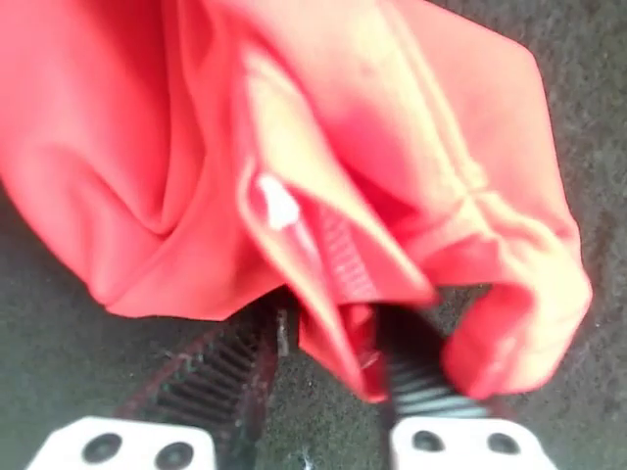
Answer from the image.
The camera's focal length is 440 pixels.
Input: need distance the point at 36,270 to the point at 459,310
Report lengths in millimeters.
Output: roughly 140 millimeters
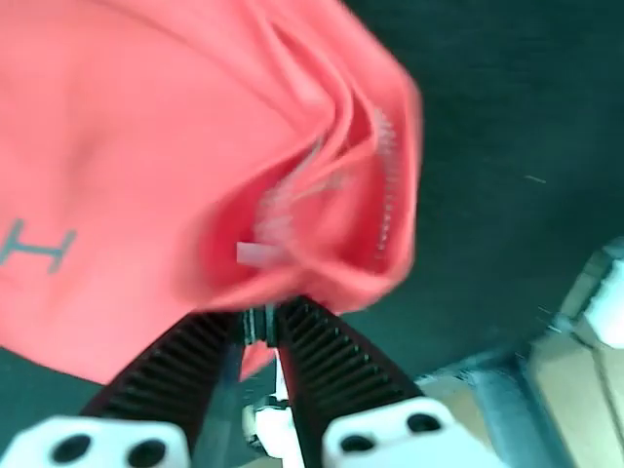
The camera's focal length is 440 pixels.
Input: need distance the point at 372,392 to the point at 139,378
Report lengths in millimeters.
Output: roughly 46 millimeters
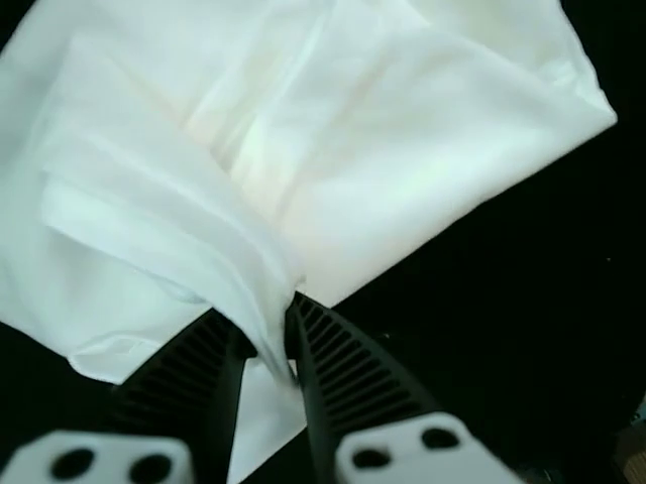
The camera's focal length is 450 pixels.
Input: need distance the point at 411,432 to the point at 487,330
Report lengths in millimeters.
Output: roughly 114 millimeters
